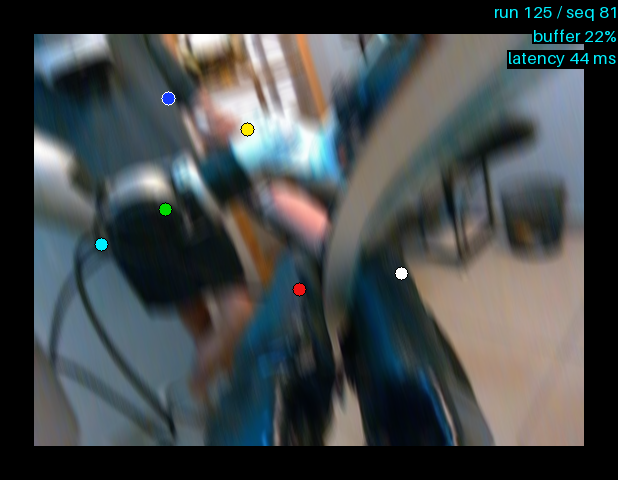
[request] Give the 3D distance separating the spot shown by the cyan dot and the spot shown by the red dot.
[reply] 12.0 in
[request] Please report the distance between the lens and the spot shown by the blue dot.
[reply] 35.2 in
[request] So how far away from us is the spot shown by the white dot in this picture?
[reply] 3.0 in
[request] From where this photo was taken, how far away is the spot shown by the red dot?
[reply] 2.8 in
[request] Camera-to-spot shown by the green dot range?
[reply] 11.9 in
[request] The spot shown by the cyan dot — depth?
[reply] 12.3 in
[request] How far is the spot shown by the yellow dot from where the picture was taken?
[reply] 12.8 in
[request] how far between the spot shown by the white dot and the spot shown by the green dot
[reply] 10.6 in
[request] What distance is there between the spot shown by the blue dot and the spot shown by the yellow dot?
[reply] 27.3 in
